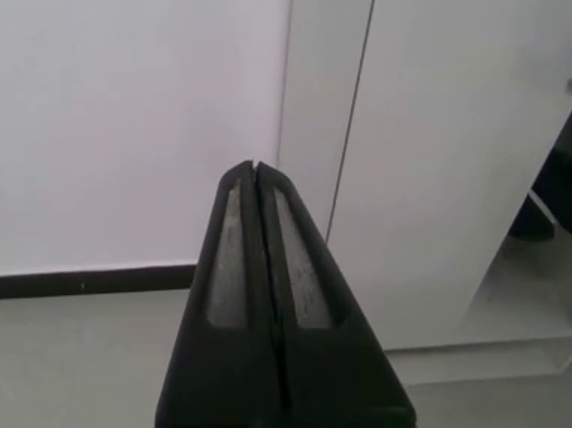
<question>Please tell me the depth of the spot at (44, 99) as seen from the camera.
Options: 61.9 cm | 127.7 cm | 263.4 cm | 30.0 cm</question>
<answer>61.9 cm</answer>
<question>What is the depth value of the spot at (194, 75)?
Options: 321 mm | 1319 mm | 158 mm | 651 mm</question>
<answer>651 mm</answer>
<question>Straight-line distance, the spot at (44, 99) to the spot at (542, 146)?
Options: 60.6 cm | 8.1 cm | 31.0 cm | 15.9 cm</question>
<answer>60.6 cm</answer>
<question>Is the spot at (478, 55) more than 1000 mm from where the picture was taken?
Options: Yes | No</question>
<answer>No</answer>
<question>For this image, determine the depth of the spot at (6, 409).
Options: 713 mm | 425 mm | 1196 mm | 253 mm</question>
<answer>713 mm</answer>
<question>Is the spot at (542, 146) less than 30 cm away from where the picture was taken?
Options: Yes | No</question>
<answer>No</answer>
